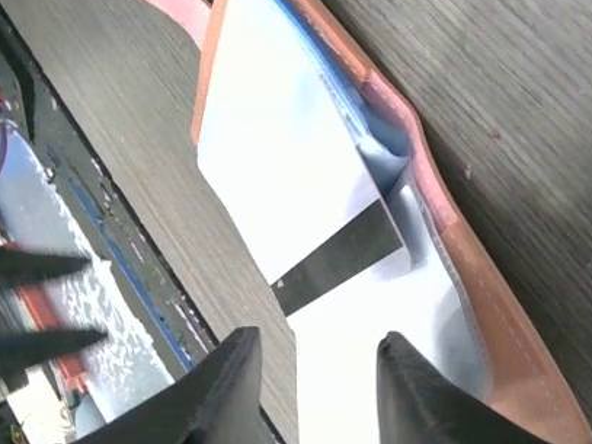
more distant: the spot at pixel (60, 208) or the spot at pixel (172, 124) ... the spot at pixel (60, 208)
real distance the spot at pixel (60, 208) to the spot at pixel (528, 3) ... 46 centimetres
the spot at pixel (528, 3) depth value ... 11 centimetres
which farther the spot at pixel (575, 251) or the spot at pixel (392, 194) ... the spot at pixel (392, 194)
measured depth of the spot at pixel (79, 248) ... 51 centimetres
